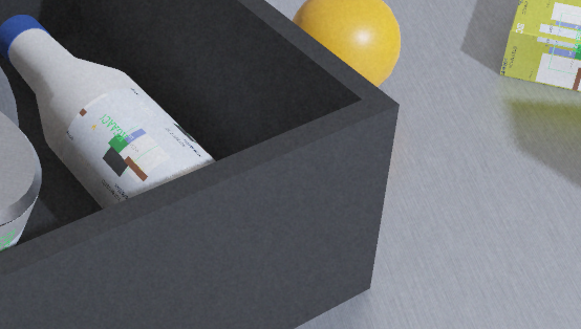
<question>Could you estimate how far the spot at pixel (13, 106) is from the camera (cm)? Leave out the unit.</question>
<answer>48.9</answer>
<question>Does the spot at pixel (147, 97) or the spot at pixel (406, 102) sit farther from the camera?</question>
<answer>spot at pixel (406, 102)</answer>
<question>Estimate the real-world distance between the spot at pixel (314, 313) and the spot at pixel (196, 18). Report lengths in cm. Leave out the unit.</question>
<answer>17.2</answer>
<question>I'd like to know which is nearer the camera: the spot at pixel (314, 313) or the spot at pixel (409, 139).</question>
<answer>spot at pixel (314, 313)</answer>
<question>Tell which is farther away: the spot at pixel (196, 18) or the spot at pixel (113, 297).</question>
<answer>spot at pixel (196, 18)</answer>
